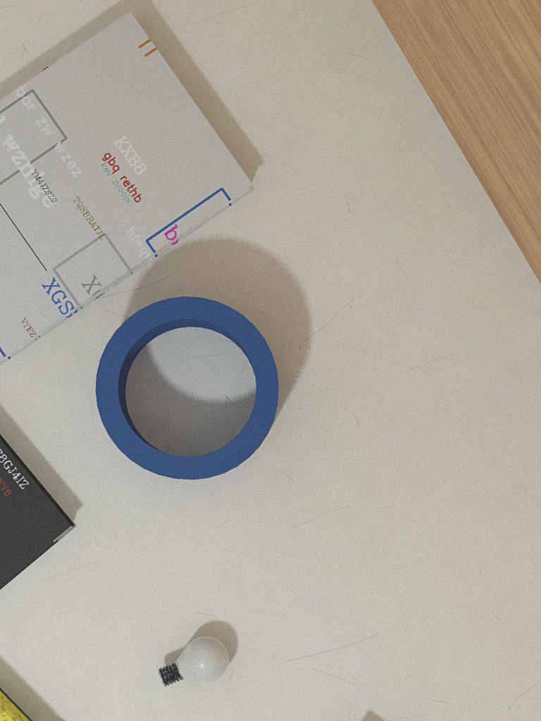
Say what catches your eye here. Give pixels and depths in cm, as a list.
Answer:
- bulb (197, 662): 96.7 cm

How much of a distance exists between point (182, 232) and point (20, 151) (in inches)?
4.09

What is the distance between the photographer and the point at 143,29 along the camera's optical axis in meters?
1.000

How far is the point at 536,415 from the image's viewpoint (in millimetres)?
1002

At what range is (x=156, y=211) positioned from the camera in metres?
0.992

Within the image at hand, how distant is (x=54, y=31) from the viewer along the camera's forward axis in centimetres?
101.9

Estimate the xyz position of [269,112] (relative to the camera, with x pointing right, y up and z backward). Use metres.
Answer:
(-0.001, 0.145, -1.015)

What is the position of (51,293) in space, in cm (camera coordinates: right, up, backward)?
(-12.4, 3.8, -98.8)

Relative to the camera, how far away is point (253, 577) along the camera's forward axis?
99.5 centimetres

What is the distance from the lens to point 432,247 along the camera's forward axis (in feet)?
3.310

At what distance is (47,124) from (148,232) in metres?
0.085

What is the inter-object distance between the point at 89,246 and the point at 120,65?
0.349ft

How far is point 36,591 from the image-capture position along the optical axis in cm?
99.5

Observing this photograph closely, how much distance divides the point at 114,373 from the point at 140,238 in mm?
85

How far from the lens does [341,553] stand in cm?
99.6
